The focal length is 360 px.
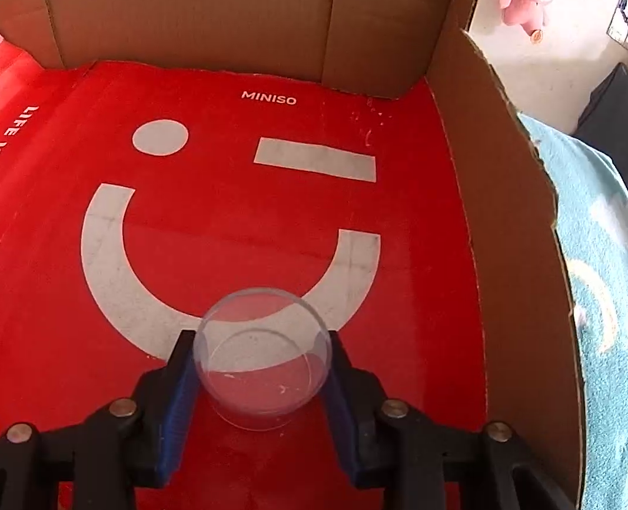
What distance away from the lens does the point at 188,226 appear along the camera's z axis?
151mm

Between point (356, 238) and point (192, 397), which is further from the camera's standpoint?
point (356, 238)

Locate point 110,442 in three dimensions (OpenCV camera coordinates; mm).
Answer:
(-39, 38, 56)

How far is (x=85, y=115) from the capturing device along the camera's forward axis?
0.179 metres

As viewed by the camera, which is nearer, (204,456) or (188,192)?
(204,456)

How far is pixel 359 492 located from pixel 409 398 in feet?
0.125

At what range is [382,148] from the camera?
20.0cm

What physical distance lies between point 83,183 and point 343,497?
180mm

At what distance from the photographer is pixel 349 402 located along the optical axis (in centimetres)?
8.0

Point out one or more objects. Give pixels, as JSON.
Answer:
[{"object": "small clear plastic cup", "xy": [262, 359]}, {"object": "teal fuzzy cloth", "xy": [611, 312]}]

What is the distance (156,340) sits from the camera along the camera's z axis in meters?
0.121

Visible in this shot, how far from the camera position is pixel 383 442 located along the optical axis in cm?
6.9

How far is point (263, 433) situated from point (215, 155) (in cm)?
13.7

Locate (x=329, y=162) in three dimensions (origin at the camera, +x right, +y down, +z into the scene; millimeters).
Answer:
(9, -49, 188)

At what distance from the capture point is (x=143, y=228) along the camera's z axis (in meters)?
0.145

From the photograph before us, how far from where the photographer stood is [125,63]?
0.210 metres

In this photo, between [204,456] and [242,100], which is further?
[242,100]
